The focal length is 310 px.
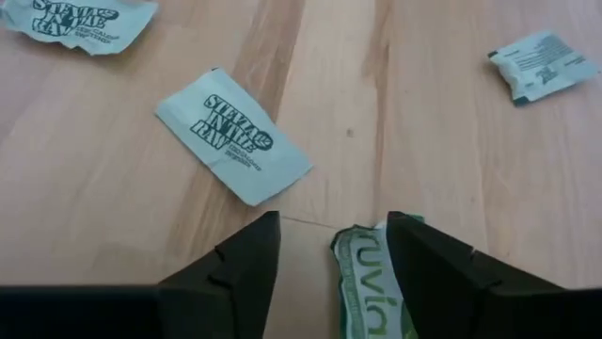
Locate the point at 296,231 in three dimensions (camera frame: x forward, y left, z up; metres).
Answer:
(0.114, 0.002, -0.022)

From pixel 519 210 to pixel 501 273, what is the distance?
0.285ft

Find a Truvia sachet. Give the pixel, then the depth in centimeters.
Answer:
(366, 283), 10.8 centimeters

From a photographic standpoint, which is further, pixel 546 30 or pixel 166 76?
pixel 546 30

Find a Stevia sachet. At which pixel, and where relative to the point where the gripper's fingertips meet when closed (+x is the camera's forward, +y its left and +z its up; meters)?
(232,148), offset (0.013, 0.039, 0.028)

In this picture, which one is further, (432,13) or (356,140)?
(432,13)

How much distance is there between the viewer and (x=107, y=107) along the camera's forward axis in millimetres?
123

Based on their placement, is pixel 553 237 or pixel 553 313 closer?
pixel 553 313

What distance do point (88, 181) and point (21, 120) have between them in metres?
0.04

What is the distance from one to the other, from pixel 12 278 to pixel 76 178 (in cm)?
3.6

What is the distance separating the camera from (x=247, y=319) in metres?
0.07

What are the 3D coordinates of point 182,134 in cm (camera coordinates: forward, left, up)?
(12.2, 4.8, 1.5)

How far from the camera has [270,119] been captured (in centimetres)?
13.1

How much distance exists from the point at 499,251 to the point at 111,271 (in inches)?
5.73

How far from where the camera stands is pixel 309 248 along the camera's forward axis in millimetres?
113

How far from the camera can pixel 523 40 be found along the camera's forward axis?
0.17 meters

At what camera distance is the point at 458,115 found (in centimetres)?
14.7

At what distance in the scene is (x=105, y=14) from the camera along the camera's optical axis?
0.443 ft

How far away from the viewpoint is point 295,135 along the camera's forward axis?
0.13 metres
